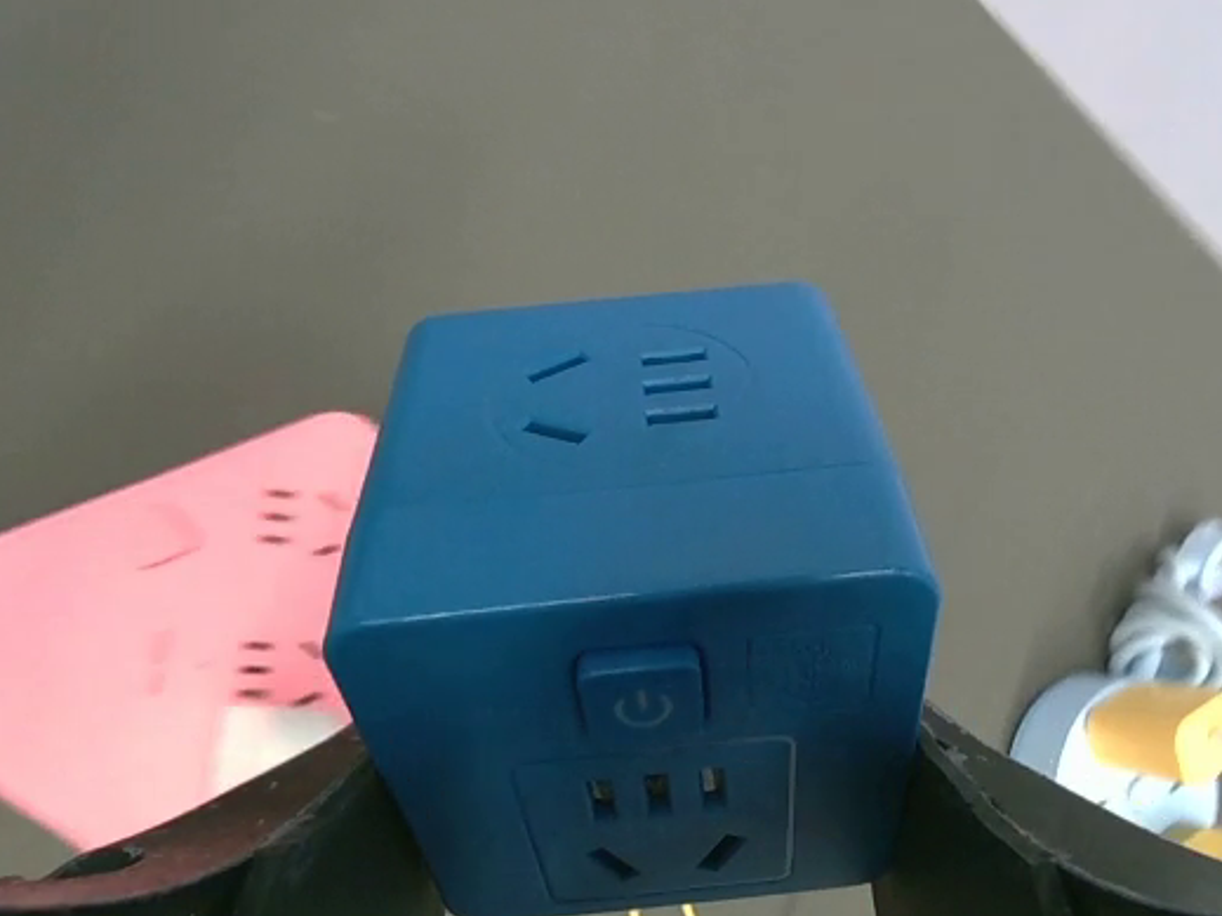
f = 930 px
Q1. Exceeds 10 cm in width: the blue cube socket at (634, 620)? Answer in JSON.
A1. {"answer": false}

